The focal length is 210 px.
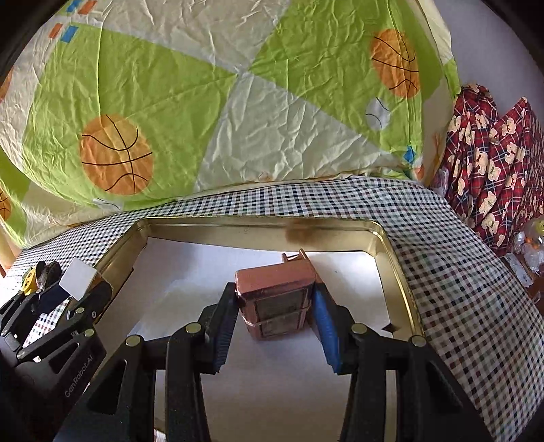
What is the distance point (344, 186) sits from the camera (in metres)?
0.360

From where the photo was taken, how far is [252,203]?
1.110 feet

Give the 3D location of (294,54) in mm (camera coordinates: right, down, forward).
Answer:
(32, -286, 241)

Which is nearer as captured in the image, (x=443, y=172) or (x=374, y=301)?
(x=374, y=301)

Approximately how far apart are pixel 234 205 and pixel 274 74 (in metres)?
0.226

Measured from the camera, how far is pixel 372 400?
40 mm

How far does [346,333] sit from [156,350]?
0.076 metres

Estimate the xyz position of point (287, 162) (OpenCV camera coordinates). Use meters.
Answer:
(0.024, -0.125, 0.350)

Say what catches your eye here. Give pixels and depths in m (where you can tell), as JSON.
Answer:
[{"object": "tray", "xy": [238, 226], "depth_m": 0.223}, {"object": "copper-brown block", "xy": [275, 296], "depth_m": 0.108}, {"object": "white cube", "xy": [77, 279]}]

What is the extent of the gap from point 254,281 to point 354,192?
29.0cm

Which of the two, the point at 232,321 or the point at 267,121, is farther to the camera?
the point at 267,121

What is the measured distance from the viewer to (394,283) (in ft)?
0.497

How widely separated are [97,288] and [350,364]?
0.174 metres

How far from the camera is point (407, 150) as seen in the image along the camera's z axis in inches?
14.17

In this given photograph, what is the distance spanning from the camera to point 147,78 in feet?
0.689

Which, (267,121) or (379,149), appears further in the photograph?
(379,149)

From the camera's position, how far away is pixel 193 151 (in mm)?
303

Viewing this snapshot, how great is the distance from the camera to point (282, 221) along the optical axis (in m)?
0.212
